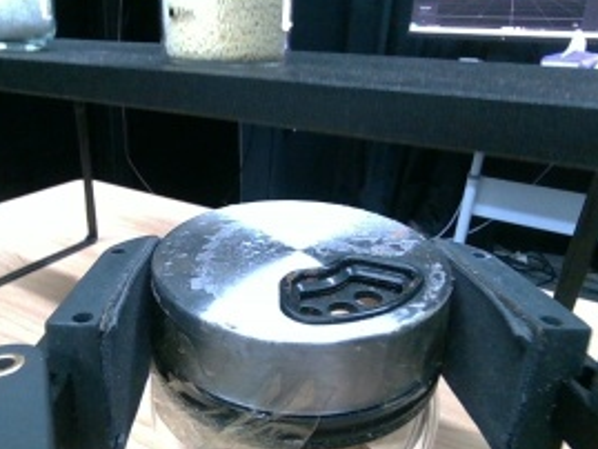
Estimate the camera's range to the spot at pixel (336, 158).
~2.23 m
Which lies at the greater depth: the spot at pixel (38, 67) or the spot at pixel (396, 18)?
The spot at pixel (396, 18)
Determine whether the spot at pixel (505, 321) or the spot at pixel (276, 145) is closer to the camera.
The spot at pixel (505, 321)
Distance, the spot at pixel (138, 32) to the spot at pixel (38, 67)?
~1.43 m
